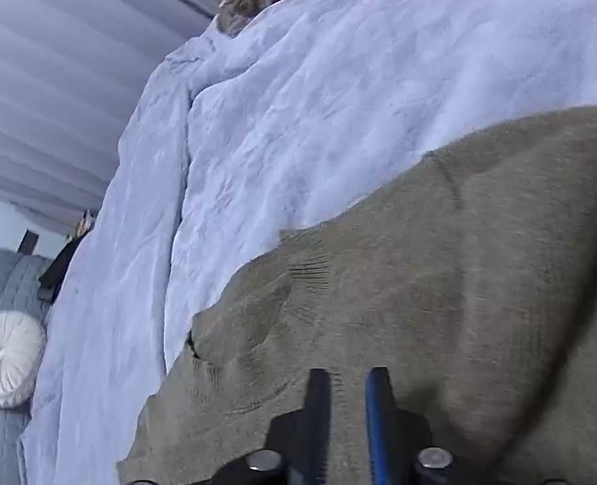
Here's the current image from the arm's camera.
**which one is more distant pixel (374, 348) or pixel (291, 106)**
Pixel (291, 106).

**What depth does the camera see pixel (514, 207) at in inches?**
4.6 inches.

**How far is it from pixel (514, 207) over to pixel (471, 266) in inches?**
1.0 inches.

